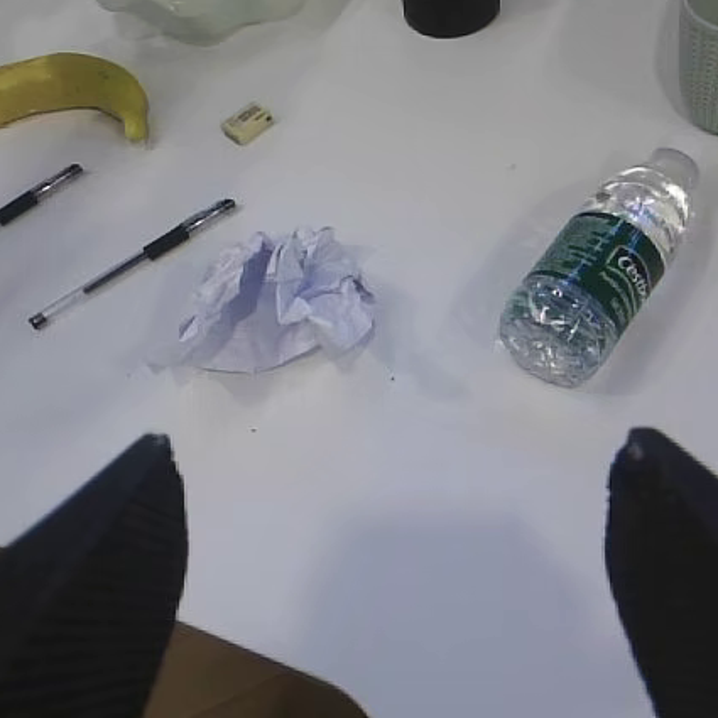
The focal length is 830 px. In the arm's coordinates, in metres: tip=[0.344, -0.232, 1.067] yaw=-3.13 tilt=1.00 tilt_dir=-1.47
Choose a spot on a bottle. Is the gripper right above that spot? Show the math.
Bottle: pixel (585, 291)
Spot straight below the gripper: (473, 695)
Error right in the picture: about 0.071 m
Error up in the picture: about 0.178 m
Picture right, in the arm's axes = (cos(yaw), sin(yaw)) = (cos(-3.13), sin(-3.13)) = (-1.000, -0.012)
Picture up, in the arm's axes = (-sin(yaw), cos(yaw)) = (0.012, -1.000)
Move = error right * picture right + error up * picture up = 0.071 * (-1.000, -0.012) + 0.178 * (0.012, -1.000) = (-0.069, -0.179) m
New position = tip + move = (0.344, -0.232) + (-0.069, -0.179) = (0.275, -0.411) m
Length of the move = sqrt((-0.069)^2 + (-0.179)^2) = 0.192 m
Lined up (within 0.02 m)? 0.192 >= 0.02, so no
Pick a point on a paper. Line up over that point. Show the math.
Paper: pixel (244, 303)
Spot straight below the gripper: (473, 695)
Error right in the picture: about -0.116 m
Error up in the picture: about 0.200 m
Picture right, in the arm's axes = (cos(yaw), sin(yaw)) = (cos(-3.13), sin(-3.13)) = (-1.000, -0.012)
Picture up, in the arm's axes = (-sin(yaw), cos(yaw)) = (0.012, -1.000)
Move = error right * picture right + error up * picture up = -0.116 * (-1.000, -0.012) + 0.200 * (0.012, -1.000) = (0.118, -0.199) m
New position = tip + move = (0.344, -0.232) + (0.118, -0.199) = (0.462, -0.431) m
Length of the move = sqrt(0.118^2 + (-0.199)^2) = 0.231 m
Lined up before the move (within 0.02 m)? 0.231 >= 0.02, so no
